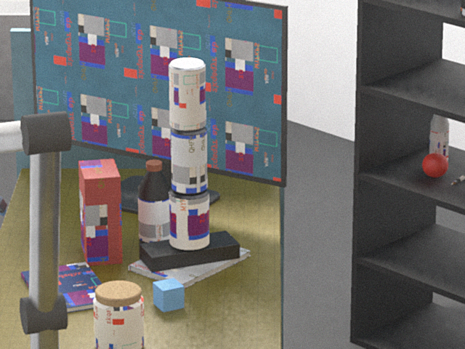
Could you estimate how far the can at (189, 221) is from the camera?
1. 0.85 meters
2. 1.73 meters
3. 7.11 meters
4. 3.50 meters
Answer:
4.
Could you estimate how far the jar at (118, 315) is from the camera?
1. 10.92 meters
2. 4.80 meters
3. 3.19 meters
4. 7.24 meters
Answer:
3.
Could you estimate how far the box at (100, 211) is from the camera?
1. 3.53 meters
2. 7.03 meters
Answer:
1.
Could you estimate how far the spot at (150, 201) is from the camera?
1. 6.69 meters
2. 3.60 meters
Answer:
2.
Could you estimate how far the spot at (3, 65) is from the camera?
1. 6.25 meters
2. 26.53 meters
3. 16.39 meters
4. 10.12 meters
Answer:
1.
